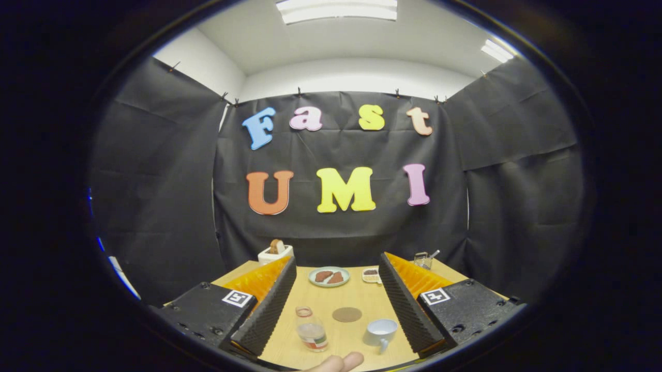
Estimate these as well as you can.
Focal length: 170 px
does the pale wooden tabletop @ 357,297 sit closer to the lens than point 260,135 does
Yep

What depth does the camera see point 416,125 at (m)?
1.025 metres

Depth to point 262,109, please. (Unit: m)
1.064 metres

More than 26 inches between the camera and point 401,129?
Yep

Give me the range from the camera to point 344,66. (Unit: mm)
1202 millimetres

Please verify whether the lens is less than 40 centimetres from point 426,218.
Nope

